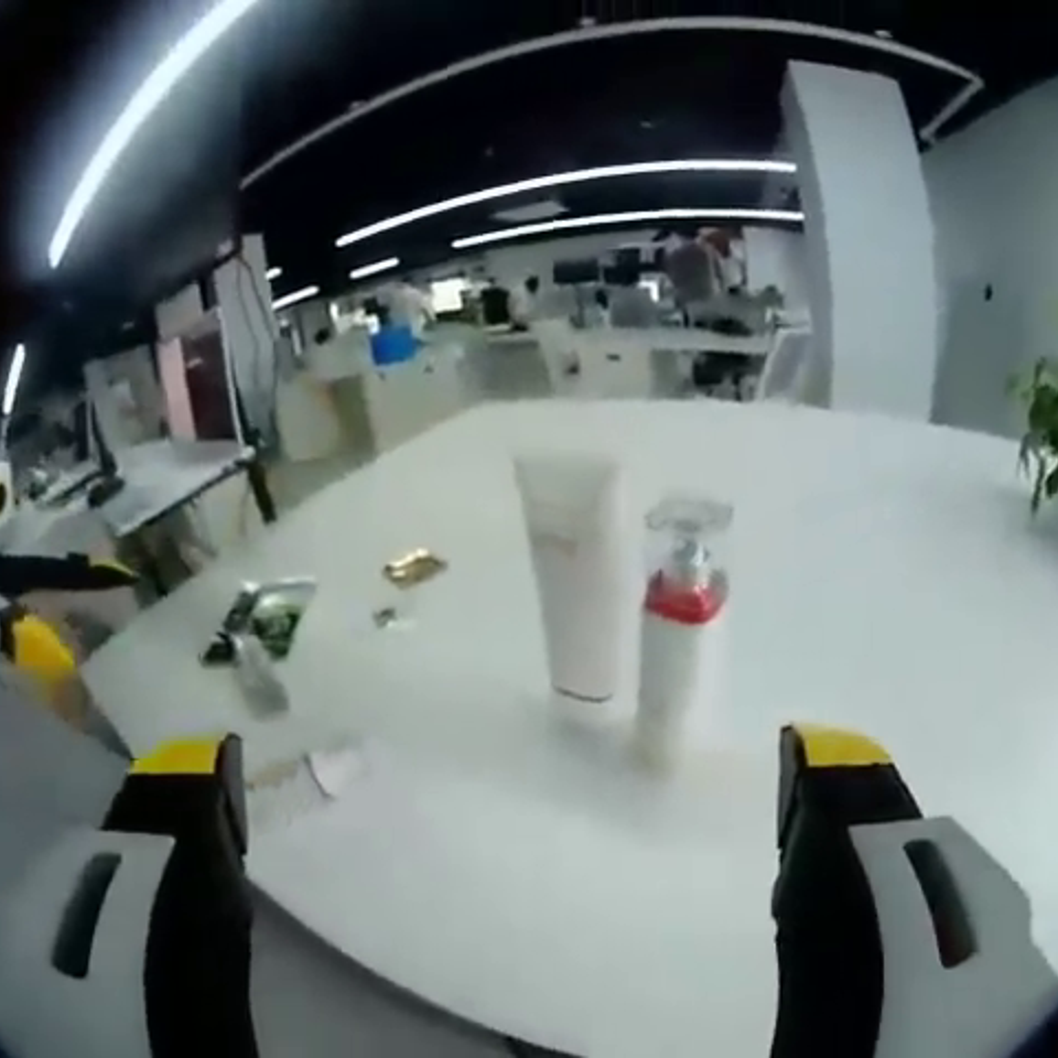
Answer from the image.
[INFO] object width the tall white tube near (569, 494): 2 inches.
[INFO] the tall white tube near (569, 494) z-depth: 9 inches.
